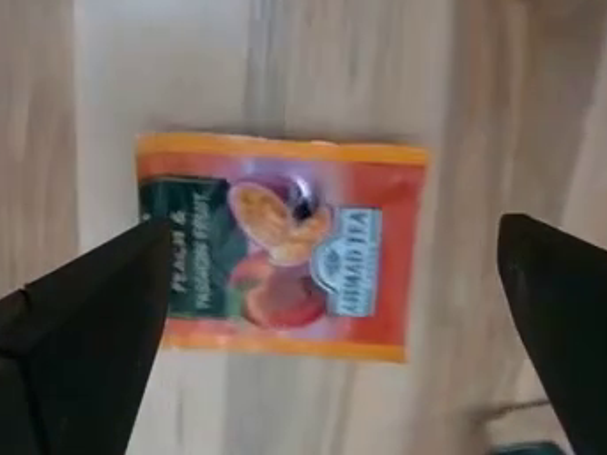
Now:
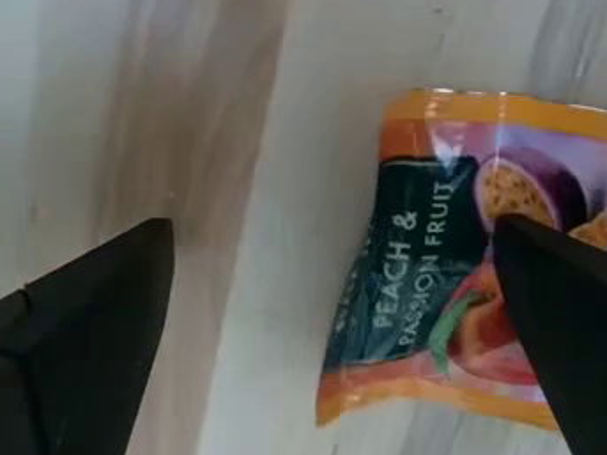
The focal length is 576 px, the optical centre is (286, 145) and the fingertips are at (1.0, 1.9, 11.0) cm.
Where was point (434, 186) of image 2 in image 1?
[194, 197]
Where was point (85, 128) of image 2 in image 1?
out of view
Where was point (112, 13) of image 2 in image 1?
out of view
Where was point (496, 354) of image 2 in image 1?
[270, 309]
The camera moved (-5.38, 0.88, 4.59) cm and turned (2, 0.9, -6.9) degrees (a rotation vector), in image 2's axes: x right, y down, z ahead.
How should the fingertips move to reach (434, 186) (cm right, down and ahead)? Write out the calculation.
In image 1: (194, 197)
Lens distortion: small
With the camera's turn undone = (194, 197) rotated by (-2, -0.9, 6.9) degrees = (178, 205)
Parallax in x = 178 - 434 = -256 px
Pixels from centre = 178 - 286 = -108 px
Depth = (focal length * move right - pixels from centre * move ahead) / parallax = (576 * (-5.38) - (-108) * 4.59) / (-256) = (-3098.88 - (-495.72)) / (-256) = -2603.16 / (-256) = 10.2 cm
Right of the camera = (x - centre x) * depth / focal length = (434 - 286) * 10.2 / 576 = 2.6 cm
Down from the camera = (y - centre y) * depth / focal length = (186 - 145) * 10.2 / 576 = 0.7 cm
From the fingertips = (right, down, depth) - fingertips = (2.6, 0.7, 10.2) - (1.0, 1.9, 11.0) = (1.6, -1.2, -0.8) cm
Between the fingers? maybe
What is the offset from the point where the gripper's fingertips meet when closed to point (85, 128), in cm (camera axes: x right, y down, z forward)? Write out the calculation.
In image 1: out of view, so can't triangulate
Depth ~ 10.5 cm
Right of the camera = (x - centre x) * depth / focal length = (85 - 286) * 10.5 / 576 = -3.7 cm
Down from the camera = (y - centre y) * depth / focal length = (128 - 145) * 10.5 / 576 = -0.3 cm
From the fingertips = (right, down, depth) - fingertips = (-3.7, -0.3, 10.5) - (1.0, 1.9, 11.0) = (-4.7, -2.2, -0.5) cm
Between the fingers? no
